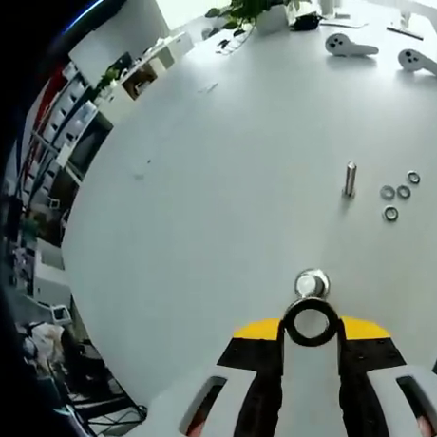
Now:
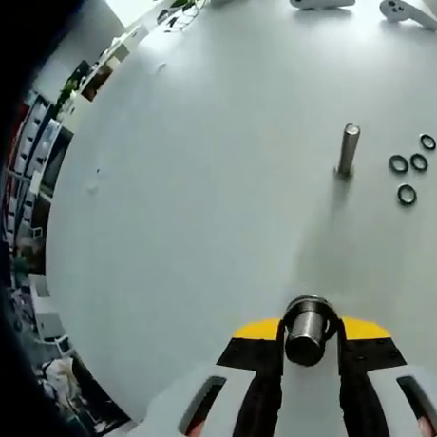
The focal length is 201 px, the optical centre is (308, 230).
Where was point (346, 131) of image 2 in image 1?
[348, 166]
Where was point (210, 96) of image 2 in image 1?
[256, 124]
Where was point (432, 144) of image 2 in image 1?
[417, 179]
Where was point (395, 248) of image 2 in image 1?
[378, 250]
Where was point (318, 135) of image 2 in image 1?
[333, 167]
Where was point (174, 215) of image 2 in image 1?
[219, 208]
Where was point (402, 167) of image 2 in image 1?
[390, 194]
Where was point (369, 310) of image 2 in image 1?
[355, 292]
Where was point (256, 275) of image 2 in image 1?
[276, 257]
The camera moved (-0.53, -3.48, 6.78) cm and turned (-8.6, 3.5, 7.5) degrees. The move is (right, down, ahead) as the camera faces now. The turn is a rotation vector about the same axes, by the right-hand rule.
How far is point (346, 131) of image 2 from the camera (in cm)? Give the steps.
Match in image 1: (348, 166)
Lens distortion: too large to triangulate
Depth by eye ≈ 10.0 cm
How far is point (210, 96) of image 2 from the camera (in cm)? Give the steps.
Match in image 1: (256, 124)
Lens distortion: too large to triangulate
Depth by eye ≈ 18.9 cm
